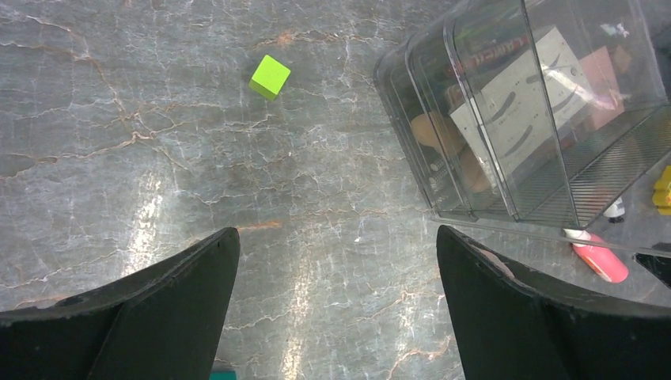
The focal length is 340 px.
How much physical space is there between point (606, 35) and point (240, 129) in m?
0.38

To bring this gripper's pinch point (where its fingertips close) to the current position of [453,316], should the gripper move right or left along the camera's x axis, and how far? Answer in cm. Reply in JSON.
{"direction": "right", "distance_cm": 4.4}

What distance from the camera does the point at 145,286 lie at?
0.274ft

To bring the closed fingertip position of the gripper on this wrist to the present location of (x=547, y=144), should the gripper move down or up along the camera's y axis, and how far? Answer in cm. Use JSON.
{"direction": "up", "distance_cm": 4.8}

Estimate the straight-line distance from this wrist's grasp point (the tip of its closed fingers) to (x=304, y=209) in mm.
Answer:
173

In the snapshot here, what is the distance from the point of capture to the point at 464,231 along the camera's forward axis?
39.3 cm

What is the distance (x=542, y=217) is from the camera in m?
0.25

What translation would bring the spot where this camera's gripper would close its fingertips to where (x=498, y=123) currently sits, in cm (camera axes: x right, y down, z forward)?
(11.4, -6.7, 9.3)

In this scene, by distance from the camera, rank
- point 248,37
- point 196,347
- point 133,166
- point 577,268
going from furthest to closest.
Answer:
point 577,268 → point 248,37 → point 133,166 → point 196,347

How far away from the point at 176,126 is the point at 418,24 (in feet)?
0.87

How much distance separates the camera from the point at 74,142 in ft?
0.83

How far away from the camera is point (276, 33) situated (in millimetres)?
307

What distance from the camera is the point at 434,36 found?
0.843ft

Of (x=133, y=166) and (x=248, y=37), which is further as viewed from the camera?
(x=248, y=37)

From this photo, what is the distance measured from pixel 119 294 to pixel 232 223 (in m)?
0.22

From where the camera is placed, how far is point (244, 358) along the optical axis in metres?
0.30

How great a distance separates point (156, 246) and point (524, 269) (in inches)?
10.57

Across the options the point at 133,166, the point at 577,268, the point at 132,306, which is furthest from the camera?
the point at 577,268

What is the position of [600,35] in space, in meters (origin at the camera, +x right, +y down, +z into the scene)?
(0.264, -0.159, 0.345)

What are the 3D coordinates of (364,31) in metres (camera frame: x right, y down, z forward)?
(0.023, -0.159, 0.340)

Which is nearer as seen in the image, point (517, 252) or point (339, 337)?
point (339, 337)

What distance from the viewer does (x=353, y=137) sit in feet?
1.10

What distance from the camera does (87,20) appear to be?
25.4cm

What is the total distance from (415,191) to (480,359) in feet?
0.88

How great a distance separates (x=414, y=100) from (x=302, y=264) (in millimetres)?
182

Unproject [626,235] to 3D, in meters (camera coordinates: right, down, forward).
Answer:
(0.427, 0.066, 0.506)

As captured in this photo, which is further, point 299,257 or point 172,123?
point 299,257
